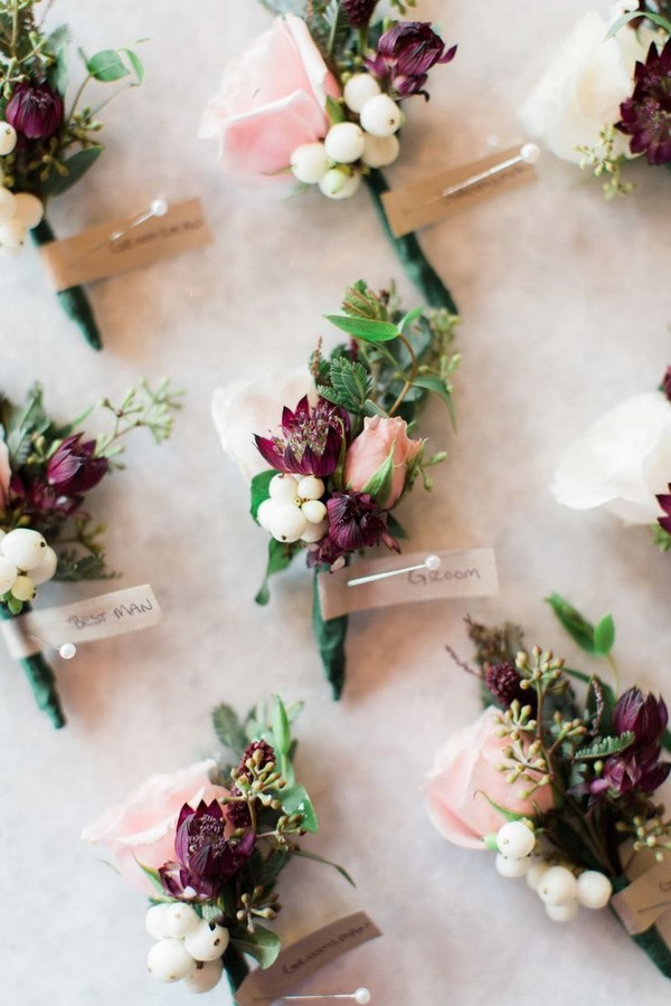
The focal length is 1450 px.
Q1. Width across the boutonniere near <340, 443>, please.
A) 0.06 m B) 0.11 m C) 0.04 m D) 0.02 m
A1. A

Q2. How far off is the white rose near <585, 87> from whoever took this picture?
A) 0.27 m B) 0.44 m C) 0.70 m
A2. B

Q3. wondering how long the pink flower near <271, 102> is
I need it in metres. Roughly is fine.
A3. 0.05 m

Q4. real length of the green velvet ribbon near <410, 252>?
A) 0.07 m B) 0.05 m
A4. B

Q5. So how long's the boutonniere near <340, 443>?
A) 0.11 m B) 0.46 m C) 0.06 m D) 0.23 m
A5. A

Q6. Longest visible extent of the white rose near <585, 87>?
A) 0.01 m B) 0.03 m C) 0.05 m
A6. C

